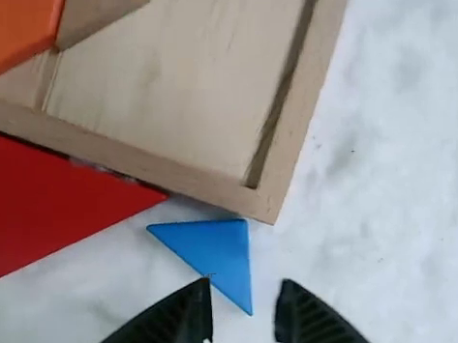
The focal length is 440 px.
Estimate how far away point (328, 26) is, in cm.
14.4
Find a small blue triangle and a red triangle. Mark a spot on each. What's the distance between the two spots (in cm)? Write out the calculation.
Small blue triangle: at (216, 253), depth ≈ 15.2 cm
Red triangle: at (15, 199), depth ≈ 14.5 cm
Offset in the image plane ≈ 6.9 cm
Depth offset = 15.2 - 14.5 = 0.7 cm
Straight-line distance = sqrt(offset in the image plane^2 + depth offset^2) = sqrt(6.9^2 + 0.7^2) = 6.9 cm
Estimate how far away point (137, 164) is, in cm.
14.6
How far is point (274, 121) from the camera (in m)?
0.148
